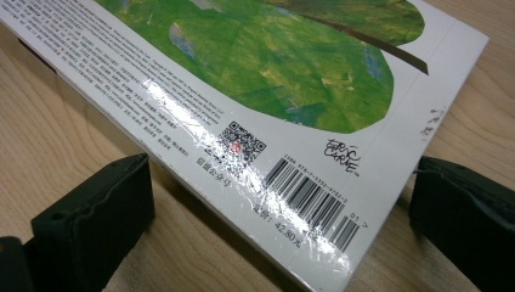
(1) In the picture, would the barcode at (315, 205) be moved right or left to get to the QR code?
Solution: left
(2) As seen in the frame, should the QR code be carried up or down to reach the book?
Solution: up
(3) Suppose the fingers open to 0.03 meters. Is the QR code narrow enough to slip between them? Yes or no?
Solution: yes
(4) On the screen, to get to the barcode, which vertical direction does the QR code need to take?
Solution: down
